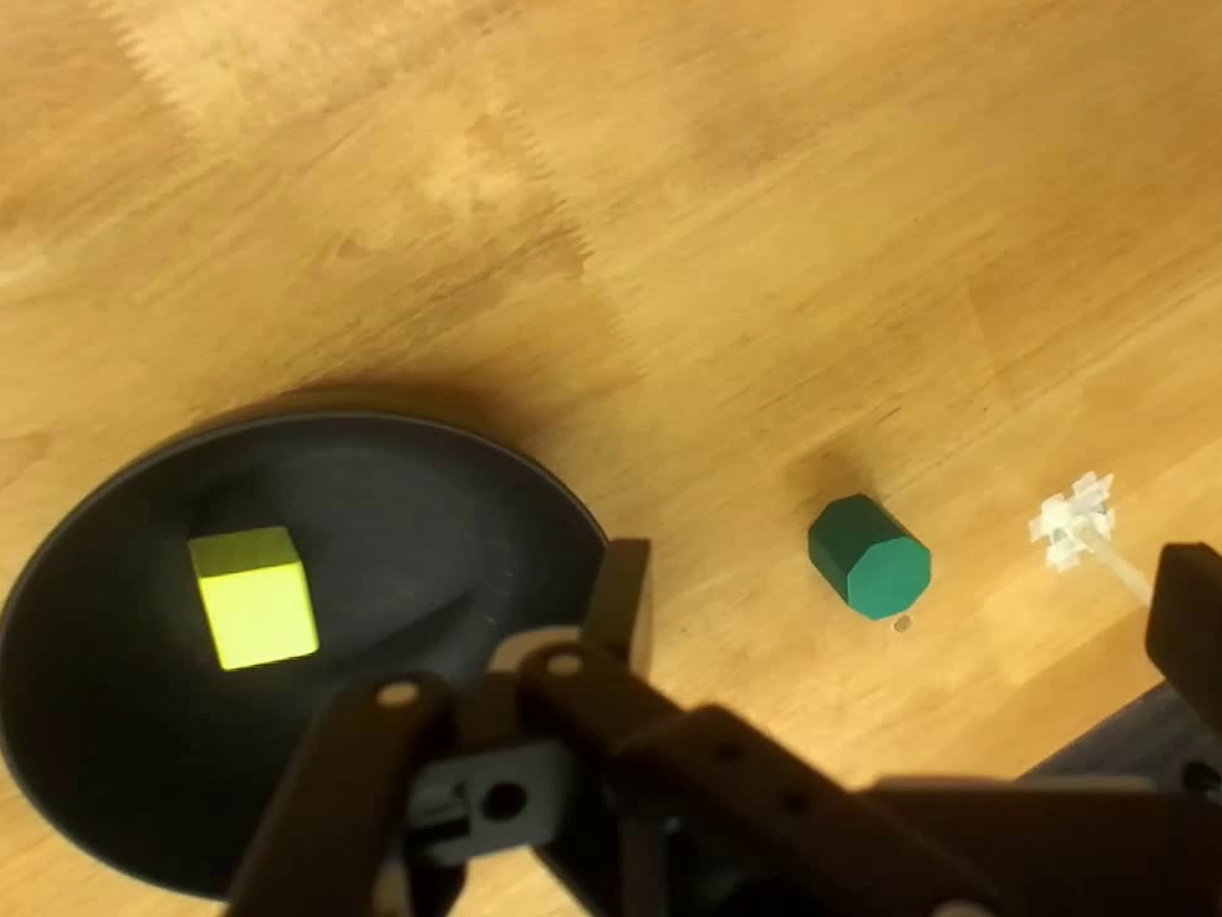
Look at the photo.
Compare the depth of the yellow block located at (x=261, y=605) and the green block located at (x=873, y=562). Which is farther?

green block

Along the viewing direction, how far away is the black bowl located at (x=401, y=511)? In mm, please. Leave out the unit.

324

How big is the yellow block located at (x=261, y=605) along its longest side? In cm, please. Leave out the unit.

4.3

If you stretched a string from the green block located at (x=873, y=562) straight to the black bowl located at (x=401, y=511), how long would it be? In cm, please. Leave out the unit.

17.7

